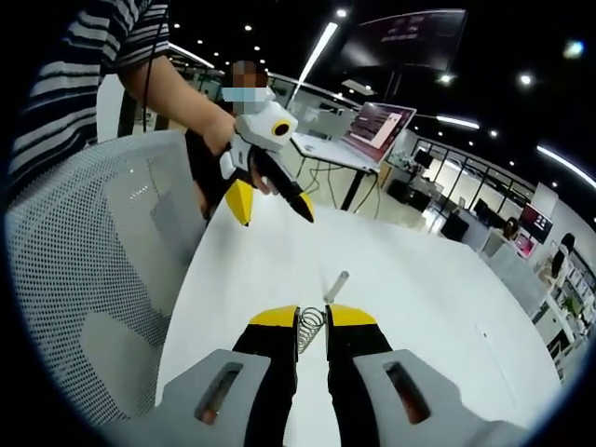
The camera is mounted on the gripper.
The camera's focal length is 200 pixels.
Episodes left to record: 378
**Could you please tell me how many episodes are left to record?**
There are 378 episodes left to record.

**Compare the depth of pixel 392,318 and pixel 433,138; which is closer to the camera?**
Between pixel 392,318 and pixel 433,138, the one that comes first in depth is pixel 392,318.

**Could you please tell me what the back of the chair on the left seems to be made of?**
Grey mesh fabric

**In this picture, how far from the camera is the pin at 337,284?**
The camera is separated from the pin at 337,284 by 0.8 feet.

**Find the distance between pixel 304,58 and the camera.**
The depth at pixel 304,58 is 11.3 feet.

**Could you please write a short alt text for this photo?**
A wrist-level view across a white table in an office, with a person holding a second gripper nearby.

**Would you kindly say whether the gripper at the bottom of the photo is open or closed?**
The gripper is slightly open, with a narrow gap between its jaws.

